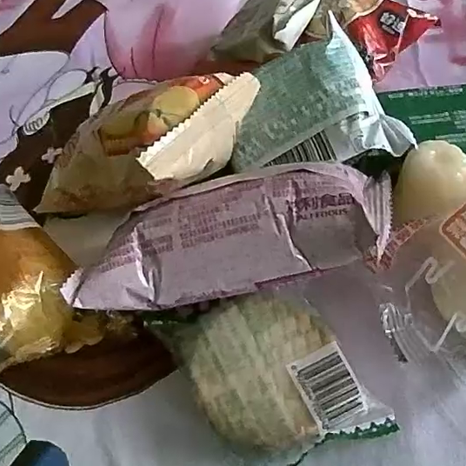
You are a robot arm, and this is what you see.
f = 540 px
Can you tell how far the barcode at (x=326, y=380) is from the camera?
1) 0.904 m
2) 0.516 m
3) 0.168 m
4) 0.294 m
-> 3
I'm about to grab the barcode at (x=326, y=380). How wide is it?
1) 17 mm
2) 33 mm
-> 1
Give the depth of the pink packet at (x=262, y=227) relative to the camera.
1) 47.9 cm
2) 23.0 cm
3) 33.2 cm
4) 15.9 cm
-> 4
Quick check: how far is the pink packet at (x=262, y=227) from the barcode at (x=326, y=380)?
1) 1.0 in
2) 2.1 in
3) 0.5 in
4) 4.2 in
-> 2
